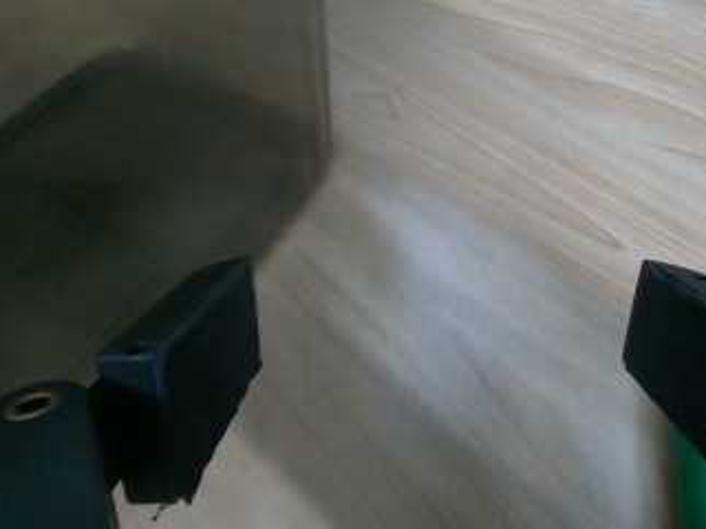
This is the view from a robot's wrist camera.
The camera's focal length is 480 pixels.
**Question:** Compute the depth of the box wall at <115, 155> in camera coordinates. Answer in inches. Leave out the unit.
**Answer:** 7.4

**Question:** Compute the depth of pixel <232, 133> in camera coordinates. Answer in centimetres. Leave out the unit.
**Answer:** 18.7

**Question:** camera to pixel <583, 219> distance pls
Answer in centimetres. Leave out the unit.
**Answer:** 15.4

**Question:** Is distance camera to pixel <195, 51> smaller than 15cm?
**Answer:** nope

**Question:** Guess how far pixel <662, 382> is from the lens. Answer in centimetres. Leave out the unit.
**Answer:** 7.8

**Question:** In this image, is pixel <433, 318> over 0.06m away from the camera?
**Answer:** yep

